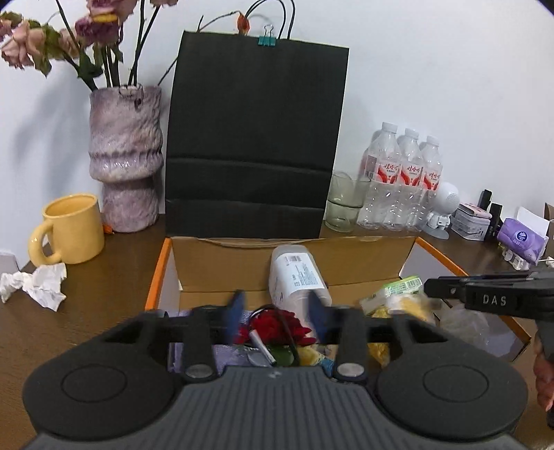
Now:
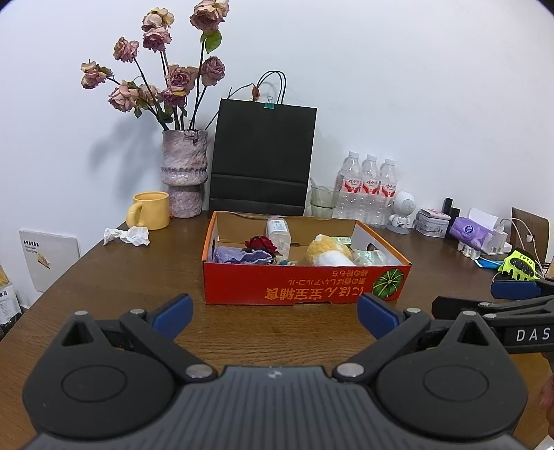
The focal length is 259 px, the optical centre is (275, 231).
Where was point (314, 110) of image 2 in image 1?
[345, 51]
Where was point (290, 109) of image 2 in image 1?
[304, 48]
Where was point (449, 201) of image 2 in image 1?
[488, 194]
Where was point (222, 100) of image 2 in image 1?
[186, 34]
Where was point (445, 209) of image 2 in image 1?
[482, 204]
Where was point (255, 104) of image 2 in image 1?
[242, 39]
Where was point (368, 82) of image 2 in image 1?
[405, 30]
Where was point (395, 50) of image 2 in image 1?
out of view
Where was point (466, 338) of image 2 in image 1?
on the gripper
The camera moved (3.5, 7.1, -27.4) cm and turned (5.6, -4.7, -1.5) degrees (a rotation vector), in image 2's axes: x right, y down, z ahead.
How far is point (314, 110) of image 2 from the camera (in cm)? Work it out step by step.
In image 1: (345, 51)
Lens distortion: too large to triangulate
Estimated depth ≈ 59.1 cm
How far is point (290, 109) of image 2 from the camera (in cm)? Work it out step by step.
In image 1: (304, 48)
Lens distortion: too large to triangulate
Estimated depth ≈ 59.8 cm
